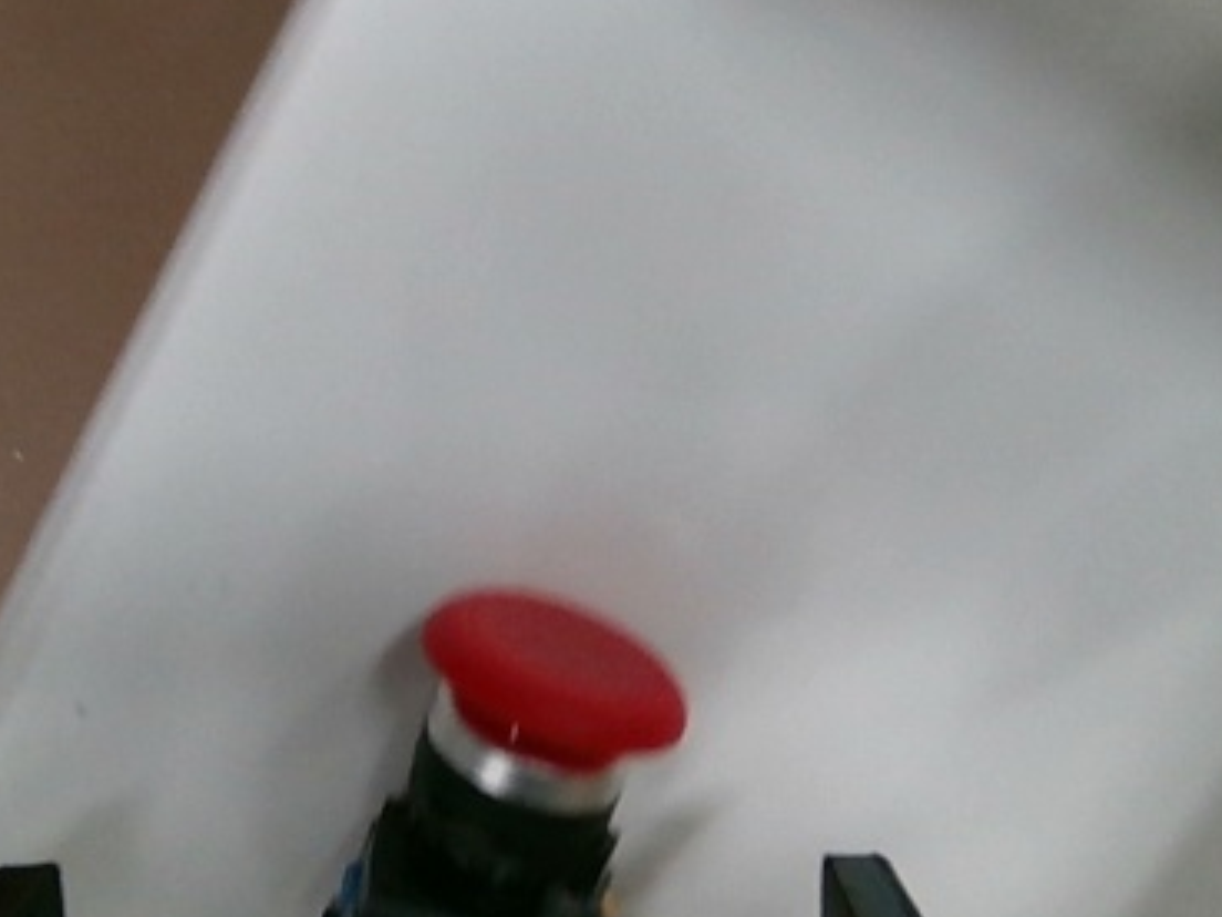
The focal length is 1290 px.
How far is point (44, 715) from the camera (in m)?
0.20
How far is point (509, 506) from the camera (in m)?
0.20
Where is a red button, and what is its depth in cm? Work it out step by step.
Pixel: (549, 686)
Endpoints: (422, 635), (682, 727)
Apparent size = √((682 - 422)² + (727 - 635)²) = 276 px
True size ≈ 4.1 cm
Depth = focal length × true size / apparent size = 1290 × 4.1 / 276 = 19.2 cm
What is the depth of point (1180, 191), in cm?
20.3
